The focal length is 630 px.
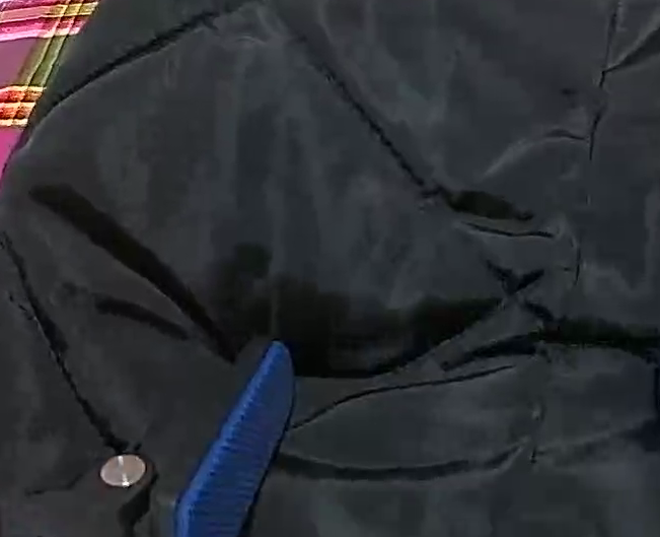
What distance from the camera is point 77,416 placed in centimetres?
11.5

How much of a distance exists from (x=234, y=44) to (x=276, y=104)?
2.1 centimetres

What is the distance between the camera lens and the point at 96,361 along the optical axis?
119 mm

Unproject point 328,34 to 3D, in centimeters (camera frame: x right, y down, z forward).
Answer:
(-0.2, -5.5, 14.2)

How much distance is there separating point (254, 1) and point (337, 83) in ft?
0.115

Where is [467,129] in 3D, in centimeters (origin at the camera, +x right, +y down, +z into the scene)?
(3.0, -3.1, 13.3)

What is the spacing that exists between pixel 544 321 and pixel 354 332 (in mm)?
38

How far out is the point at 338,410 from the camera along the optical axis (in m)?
0.115

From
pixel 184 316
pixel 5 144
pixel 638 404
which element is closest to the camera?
pixel 638 404

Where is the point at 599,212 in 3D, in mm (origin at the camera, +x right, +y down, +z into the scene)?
(57, -11, 123)

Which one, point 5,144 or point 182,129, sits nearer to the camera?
point 182,129

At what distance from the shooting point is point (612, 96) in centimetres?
13.2

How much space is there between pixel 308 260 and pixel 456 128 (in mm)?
44

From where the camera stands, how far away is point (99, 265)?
0.126 meters

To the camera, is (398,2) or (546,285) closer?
(546,285)

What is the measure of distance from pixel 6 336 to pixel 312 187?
2.97 inches

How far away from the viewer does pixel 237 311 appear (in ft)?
0.416

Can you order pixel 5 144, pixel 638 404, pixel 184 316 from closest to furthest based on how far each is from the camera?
pixel 638 404 < pixel 184 316 < pixel 5 144

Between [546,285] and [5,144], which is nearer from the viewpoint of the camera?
[546,285]

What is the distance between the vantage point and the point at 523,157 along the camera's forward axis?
0.129 m

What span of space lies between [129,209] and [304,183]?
0.125 feet

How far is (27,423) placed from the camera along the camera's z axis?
0.113 meters

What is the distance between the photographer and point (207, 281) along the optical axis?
126mm
